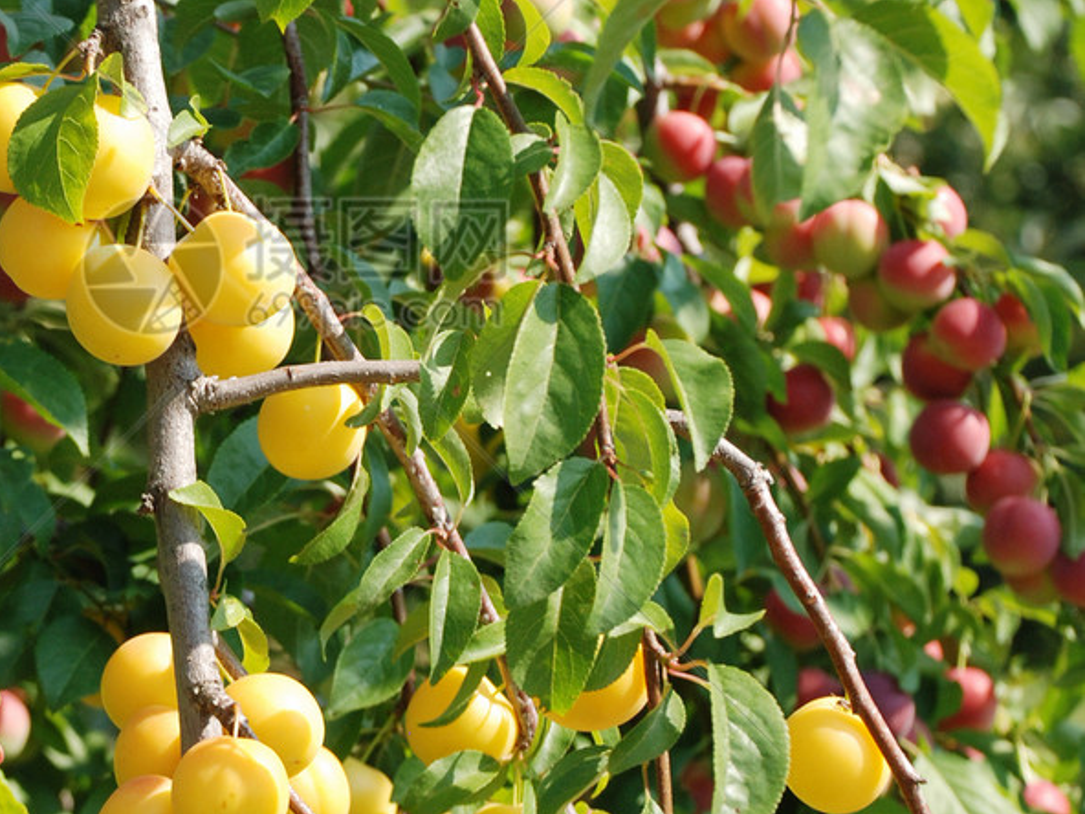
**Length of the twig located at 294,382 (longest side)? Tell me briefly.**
My estimate is 5.6 centimeters.

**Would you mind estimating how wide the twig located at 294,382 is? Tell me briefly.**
Looks like 0.7 centimeters.

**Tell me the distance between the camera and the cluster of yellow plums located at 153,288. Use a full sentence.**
The camera is 60.5 centimeters from the cluster of yellow plums located at 153,288.

